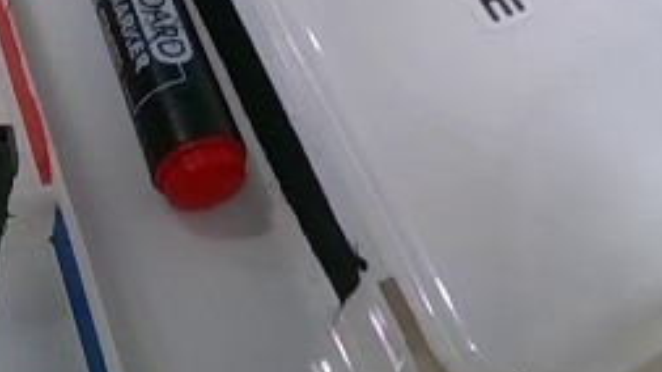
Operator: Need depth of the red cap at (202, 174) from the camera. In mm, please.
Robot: About 194 mm.
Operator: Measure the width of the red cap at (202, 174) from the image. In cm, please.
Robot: I'd say 1.7 cm.
